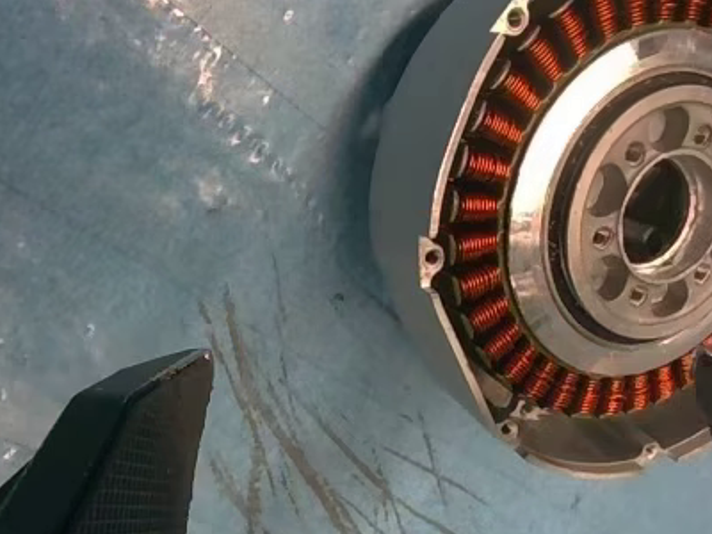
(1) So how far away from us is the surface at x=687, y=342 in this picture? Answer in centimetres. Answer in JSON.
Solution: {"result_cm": 13.1}
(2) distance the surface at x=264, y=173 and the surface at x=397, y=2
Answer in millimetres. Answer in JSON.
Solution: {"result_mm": 37}
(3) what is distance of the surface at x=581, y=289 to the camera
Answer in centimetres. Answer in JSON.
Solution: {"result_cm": 11.6}
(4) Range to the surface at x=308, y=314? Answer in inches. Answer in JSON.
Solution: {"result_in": 5.1}
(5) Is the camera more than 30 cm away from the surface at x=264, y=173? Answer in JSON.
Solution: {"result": false}
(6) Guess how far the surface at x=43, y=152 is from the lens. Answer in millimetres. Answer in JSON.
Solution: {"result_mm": 107}
